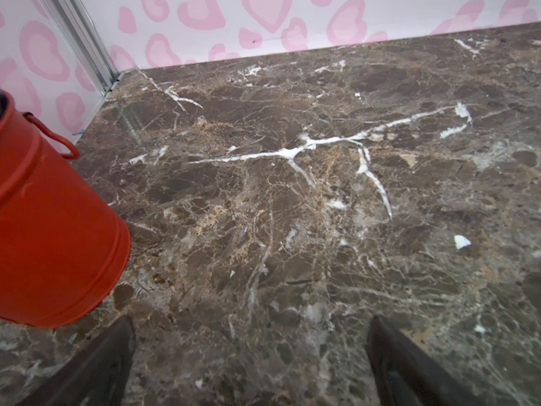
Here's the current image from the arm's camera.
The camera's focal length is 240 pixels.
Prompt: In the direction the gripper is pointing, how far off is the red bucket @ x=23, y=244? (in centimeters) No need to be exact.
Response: 3 cm in the pointing direction.

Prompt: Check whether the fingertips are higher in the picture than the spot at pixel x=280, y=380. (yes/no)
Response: Yes.

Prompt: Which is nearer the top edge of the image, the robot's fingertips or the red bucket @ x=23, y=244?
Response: The red bucket @ x=23, y=244 is nearer the top of the image than the robot's fingertips.

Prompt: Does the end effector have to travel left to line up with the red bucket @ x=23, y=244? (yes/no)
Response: yes

